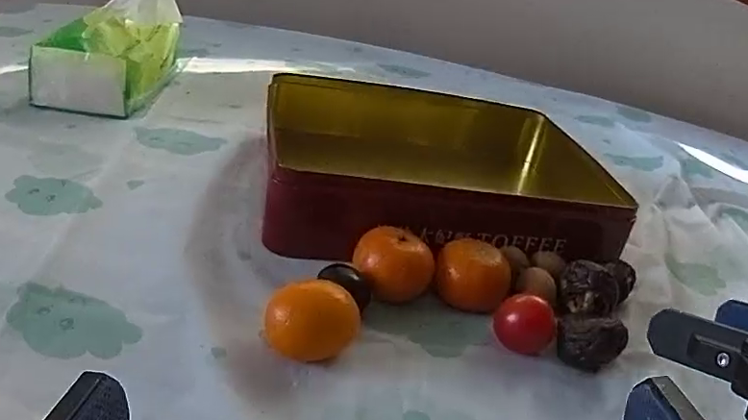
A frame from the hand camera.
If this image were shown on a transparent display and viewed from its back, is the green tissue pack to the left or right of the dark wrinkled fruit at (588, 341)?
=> right
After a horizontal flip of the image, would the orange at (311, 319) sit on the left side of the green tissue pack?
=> yes
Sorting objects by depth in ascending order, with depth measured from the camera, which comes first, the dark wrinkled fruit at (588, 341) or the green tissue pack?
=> the dark wrinkled fruit
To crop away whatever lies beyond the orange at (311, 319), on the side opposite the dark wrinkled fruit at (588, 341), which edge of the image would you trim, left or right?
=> left
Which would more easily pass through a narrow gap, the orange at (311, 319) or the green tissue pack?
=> the orange
